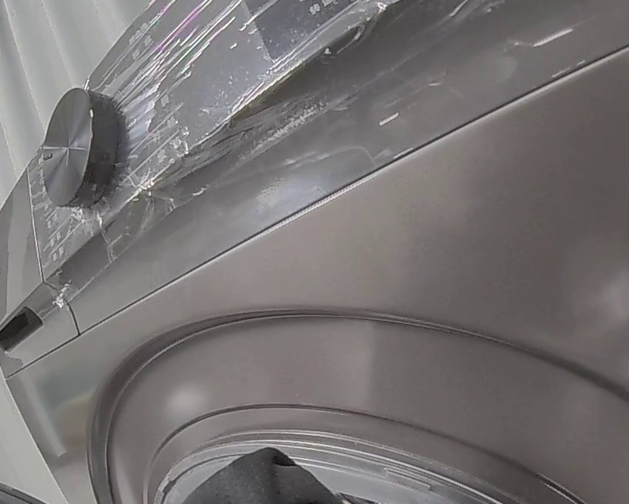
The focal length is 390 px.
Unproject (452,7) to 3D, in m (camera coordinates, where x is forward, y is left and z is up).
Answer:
(0.101, -0.041, 0.069)

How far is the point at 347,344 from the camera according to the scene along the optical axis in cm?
14.8

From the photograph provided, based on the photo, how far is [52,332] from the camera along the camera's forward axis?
23.0 centimetres

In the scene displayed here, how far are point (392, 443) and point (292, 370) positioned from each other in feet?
0.173

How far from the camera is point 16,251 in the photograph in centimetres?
23.1

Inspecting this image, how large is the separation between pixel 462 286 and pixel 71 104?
18.9cm

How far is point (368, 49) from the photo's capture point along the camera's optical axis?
0.113 metres

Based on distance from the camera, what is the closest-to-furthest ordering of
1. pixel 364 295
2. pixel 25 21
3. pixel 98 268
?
1. pixel 364 295
2. pixel 98 268
3. pixel 25 21

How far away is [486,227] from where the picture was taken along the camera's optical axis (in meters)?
0.114

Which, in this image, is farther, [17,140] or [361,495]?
[17,140]

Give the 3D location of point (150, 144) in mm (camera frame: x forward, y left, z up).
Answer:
(153, 67, 46)

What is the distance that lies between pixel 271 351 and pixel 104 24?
0.997m

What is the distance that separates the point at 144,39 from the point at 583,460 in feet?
0.810

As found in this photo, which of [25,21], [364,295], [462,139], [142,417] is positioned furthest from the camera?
[25,21]

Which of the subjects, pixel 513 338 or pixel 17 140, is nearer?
pixel 513 338

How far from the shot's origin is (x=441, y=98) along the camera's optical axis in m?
0.111

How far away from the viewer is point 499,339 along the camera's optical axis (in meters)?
0.121

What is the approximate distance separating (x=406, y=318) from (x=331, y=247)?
3.5cm

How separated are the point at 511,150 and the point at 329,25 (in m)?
0.064

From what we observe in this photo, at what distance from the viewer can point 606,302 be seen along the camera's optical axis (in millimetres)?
103

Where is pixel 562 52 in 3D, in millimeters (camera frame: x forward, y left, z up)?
(95, -69, 55)

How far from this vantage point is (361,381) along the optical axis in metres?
0.151

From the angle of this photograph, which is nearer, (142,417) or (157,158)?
(157,158)
